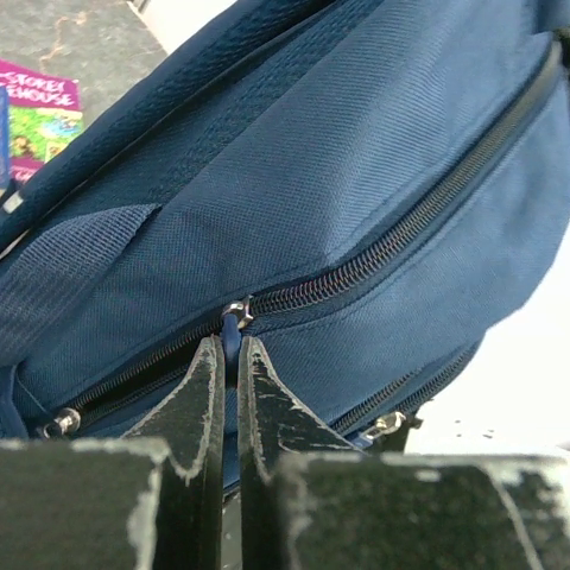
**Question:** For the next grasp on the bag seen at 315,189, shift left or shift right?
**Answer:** right

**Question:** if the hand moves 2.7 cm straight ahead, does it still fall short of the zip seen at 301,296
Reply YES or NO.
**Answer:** NO

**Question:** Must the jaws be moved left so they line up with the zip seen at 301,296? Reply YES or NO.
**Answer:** NO

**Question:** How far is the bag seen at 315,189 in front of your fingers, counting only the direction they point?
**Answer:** around 3.7 cm

